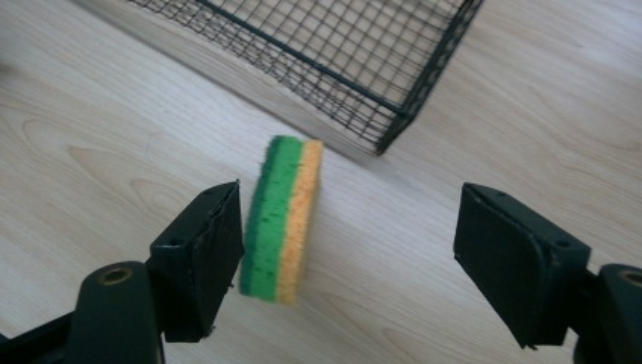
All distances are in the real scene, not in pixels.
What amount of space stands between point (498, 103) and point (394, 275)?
16.2 centimetres

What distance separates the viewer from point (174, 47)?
26.7 cm

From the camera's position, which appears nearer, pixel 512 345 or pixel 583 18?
pixel 512 345

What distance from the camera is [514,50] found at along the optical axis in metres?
0.275

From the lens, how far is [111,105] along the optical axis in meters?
0.258

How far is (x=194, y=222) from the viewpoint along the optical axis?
0.074 meters

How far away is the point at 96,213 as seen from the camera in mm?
243

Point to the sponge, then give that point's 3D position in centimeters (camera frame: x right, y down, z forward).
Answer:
(282, 220), at (-2.0, 2.1, 17.5)

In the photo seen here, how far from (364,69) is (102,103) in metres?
0.210

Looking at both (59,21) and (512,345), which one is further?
(59,21)

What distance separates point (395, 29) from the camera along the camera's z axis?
10.82 inches

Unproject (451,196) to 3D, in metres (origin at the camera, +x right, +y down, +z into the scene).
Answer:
(0.101, 0.011, 0.252)

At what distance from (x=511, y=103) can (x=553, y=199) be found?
8.2 centimetres

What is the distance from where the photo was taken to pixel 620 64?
276 millimetres

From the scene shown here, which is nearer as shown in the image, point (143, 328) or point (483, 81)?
point (143, 328)

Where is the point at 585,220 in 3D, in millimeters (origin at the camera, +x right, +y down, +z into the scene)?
(203, 30, 251)

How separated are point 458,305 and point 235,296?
16.1 cm

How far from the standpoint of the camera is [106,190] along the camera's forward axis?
0.808 ft
